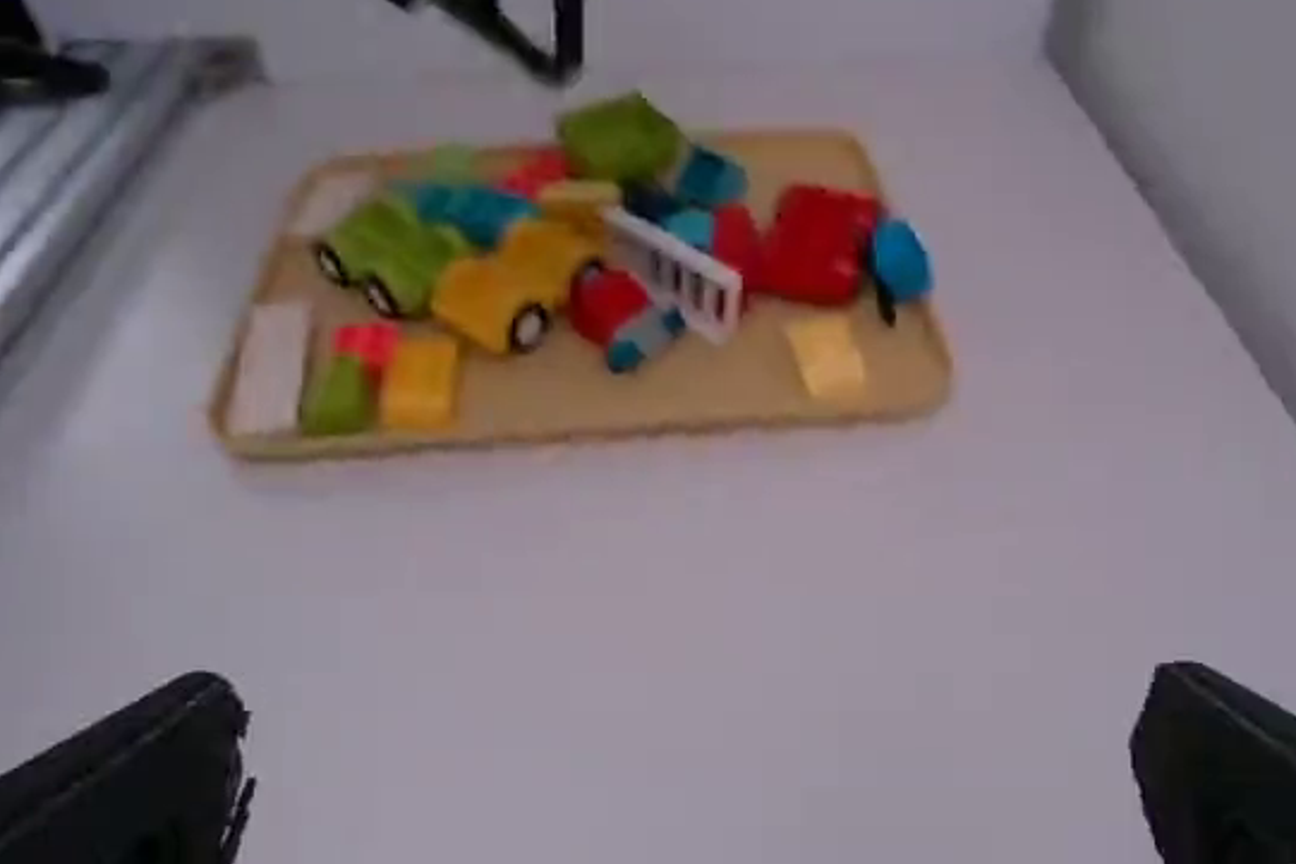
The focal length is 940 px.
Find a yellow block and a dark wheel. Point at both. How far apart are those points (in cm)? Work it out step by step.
Yellow block: pixel (422, 372), depth ≈ 47.4 cm
Dark wheel: pixel (528, 329), depth ≈ 50.4 cm
Gap across the image ≈ 5.4 cm
Depth gap = 50.4 - 47.4 = 3.0 cm
Total distance = sqrt(gap across the image^2 + depth gap^2) = sqrt(5.4^2 + 3.0^2) = 6.2 cm
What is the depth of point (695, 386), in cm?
48.9
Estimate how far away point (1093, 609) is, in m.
0.40
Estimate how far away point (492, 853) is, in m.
0.33
